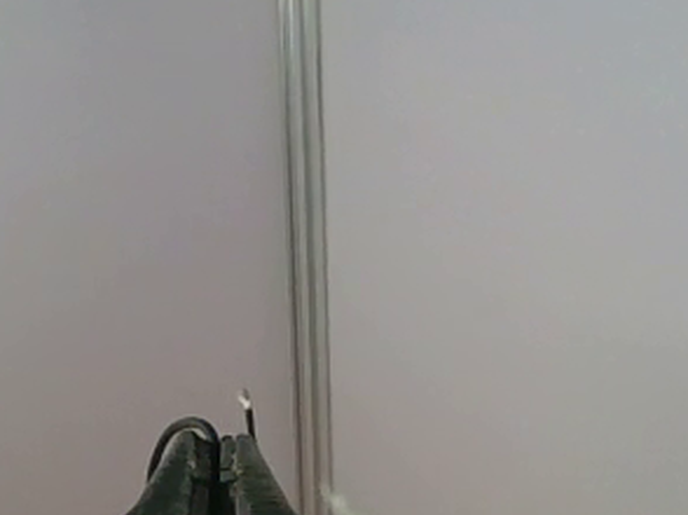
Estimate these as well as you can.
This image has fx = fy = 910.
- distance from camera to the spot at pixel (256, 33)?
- 944 mm.
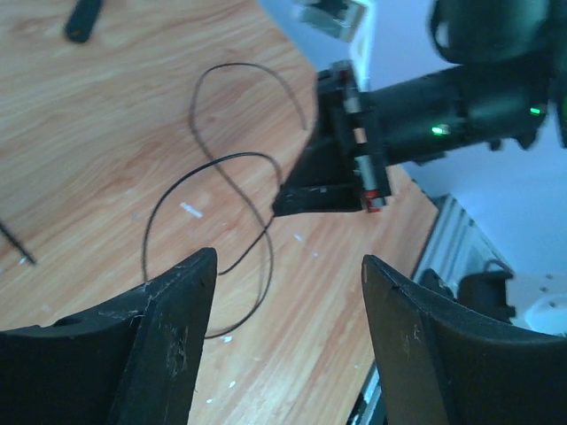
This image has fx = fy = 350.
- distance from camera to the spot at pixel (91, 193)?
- 338 mm.
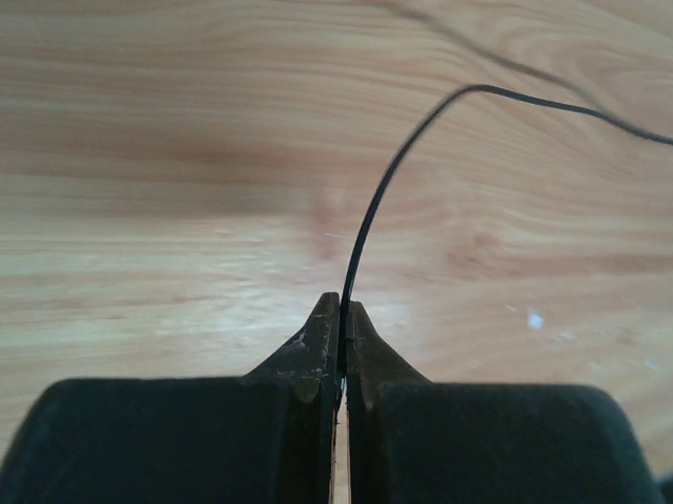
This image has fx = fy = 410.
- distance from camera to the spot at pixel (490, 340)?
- 262 mm.
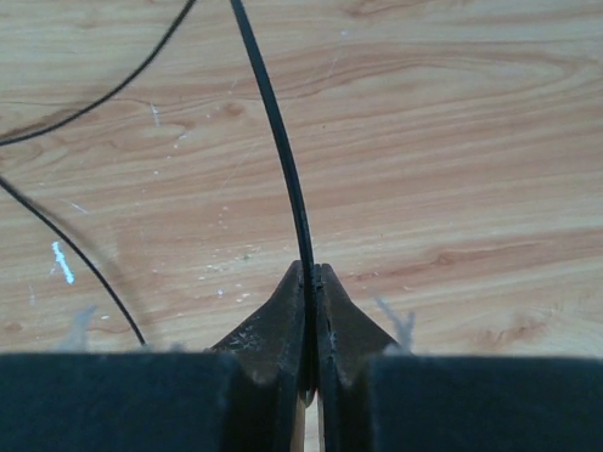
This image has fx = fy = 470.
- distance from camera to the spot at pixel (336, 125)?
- 291 mm.
